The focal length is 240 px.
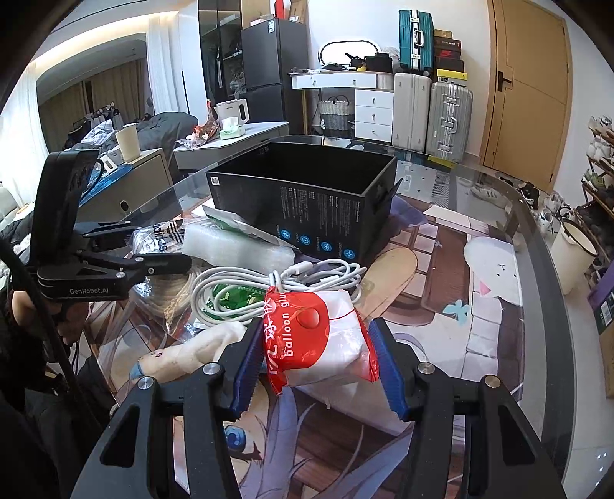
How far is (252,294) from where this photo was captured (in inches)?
6.71

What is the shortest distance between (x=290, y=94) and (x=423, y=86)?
1.322 metres

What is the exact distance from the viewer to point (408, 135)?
1.686 metres

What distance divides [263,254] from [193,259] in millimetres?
65

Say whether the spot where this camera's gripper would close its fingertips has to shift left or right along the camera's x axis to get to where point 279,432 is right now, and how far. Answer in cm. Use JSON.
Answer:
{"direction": "left", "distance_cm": 2.4}

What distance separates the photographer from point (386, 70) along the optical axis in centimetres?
142.0

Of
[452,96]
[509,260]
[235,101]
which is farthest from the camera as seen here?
[452,96]

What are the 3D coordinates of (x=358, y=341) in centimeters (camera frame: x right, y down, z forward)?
(1.9, 3.5, 10.6)

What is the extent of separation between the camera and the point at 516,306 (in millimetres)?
168

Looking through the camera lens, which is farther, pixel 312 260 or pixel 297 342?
pixel 312 260

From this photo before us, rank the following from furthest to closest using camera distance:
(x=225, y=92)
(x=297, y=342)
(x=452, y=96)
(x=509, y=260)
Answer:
(x=225, y=92) → (x=452, y=96) → (x=509, y=260) → (x=297, y=342)

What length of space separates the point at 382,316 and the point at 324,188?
0.107 m

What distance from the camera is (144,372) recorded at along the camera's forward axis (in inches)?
4.25

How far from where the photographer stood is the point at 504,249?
22.9 cm

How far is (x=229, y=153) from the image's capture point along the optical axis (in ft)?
3.451

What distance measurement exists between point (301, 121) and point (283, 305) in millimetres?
2664

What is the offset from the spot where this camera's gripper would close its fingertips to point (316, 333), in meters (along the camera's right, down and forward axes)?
(-0.002, -0.005, -0.022)

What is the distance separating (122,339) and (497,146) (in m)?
2.740

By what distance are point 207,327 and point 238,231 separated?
0.258 feet

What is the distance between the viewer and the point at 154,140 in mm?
1330

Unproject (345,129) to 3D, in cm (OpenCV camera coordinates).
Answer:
(25.9, -131.4, 197.5)

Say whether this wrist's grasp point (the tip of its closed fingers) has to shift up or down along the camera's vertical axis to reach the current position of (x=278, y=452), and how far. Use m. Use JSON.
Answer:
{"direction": "down", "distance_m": 0.073}

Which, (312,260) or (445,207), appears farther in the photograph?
(445,207)

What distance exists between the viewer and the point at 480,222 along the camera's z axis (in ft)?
0.892

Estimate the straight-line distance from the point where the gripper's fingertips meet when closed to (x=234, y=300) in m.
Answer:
0.075

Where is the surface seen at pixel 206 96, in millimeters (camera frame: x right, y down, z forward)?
(-1501, -2281, 2283)

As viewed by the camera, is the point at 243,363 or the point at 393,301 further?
the point at 393,301
